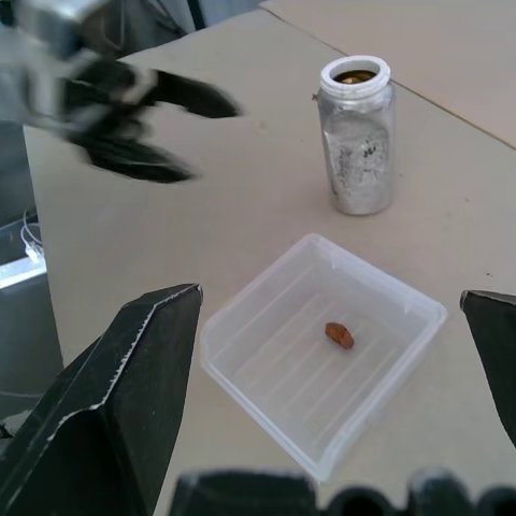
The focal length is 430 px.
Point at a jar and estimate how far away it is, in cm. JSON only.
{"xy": [357, 90], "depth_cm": 27.3}
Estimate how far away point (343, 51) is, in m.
0.53
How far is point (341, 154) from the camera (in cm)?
30.6
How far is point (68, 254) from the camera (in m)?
0.36
